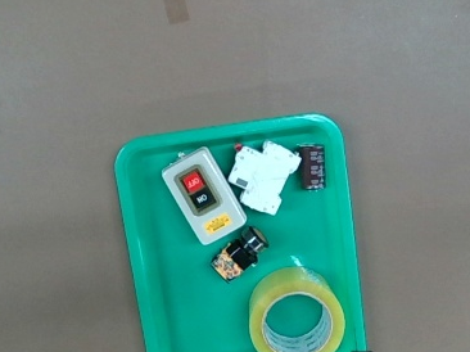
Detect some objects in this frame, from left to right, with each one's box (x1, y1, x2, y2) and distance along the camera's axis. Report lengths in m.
white plastic circuit breaker: [229, 140, 300, 215]; 0.569 m
black cylindrical capacitor: [298, 144, 326, 190]; 0.576 m

